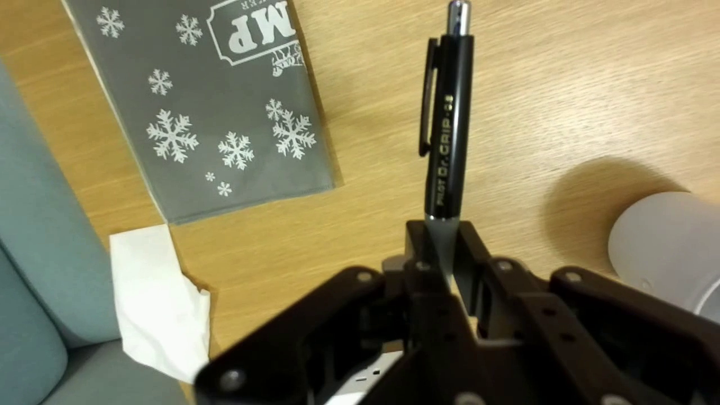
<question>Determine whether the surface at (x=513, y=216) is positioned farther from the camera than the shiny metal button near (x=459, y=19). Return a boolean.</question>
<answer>true</answer>
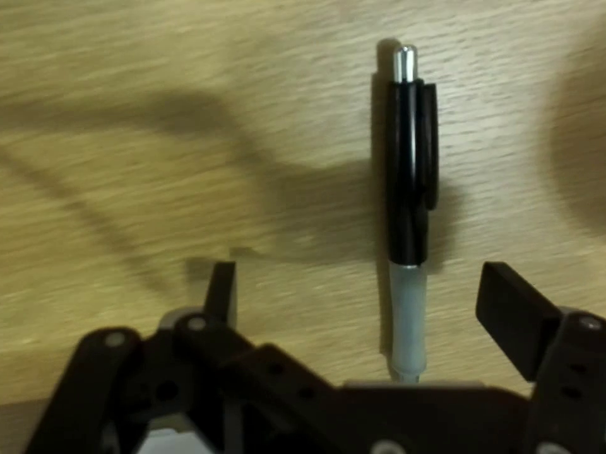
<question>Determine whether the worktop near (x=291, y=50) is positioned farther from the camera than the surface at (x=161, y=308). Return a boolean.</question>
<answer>false</answer>
